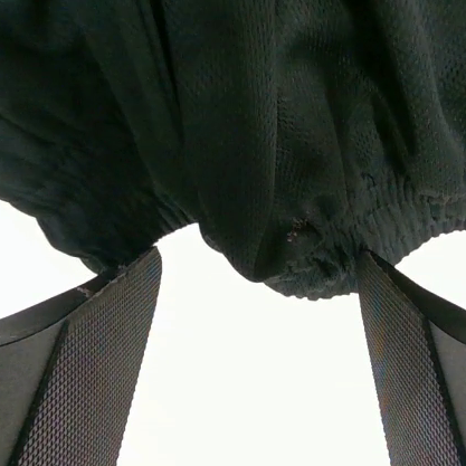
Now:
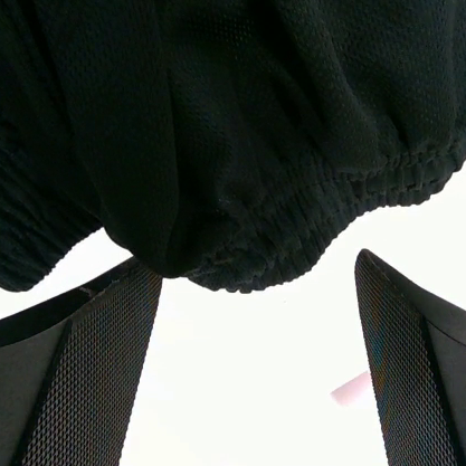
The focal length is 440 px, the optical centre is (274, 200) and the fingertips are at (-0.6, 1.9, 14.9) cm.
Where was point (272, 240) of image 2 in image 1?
[346, 252]
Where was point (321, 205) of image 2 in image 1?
[397, 223]
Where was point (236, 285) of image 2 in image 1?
[308, 293]
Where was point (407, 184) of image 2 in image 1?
out of view
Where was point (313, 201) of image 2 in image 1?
[390, 219]
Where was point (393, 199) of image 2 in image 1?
out of view
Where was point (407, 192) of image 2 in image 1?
out of view
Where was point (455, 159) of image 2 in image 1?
out of view
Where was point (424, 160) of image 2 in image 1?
out of view
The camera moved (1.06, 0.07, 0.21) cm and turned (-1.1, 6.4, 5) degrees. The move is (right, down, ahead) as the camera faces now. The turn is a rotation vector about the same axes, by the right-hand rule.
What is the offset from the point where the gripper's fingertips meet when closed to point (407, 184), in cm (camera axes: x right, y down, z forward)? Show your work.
Same point in image 1: out of view, so can't triangulate
Depth ~ 14.4 cm
Right of the camera = (x - centre x) * depth / focal length = (407 - 274) * 14.4 / 440 = 4.4 cm
Down from the camera = (y - centre y) * depth / focal length = (184 - 200) * 14.4 / 440 = -0.5 cm
Offset = (right, down, depth) - fingertips = (4.4, -0.5, 14.4) - (-0.6, 1.9, 14.9) = (5.0, -2.4, -0.5) cm
Is that point where the fingertips would close? no
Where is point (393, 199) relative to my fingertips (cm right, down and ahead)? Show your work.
Same point in image 1: out of view, so can't triangulate
Depth ~ 14.8 cm
Right of the camera = (x - centre x) * depth / focal length = (393 - 274) * 14.8 / 440 = 4.0 cm
Down from the camera = (y - centre y) * depth / focal length = (199 - 200) * 14.8 / 440 = 0.0 cm
Offset = (right, down, depth) - fingertips = (4.0, 0.0, 14.8) - (-0.6, 1.9, 14.9) = (4.6, -1.9, -0.1) cm
Is that point where the fingertips would close? maybe
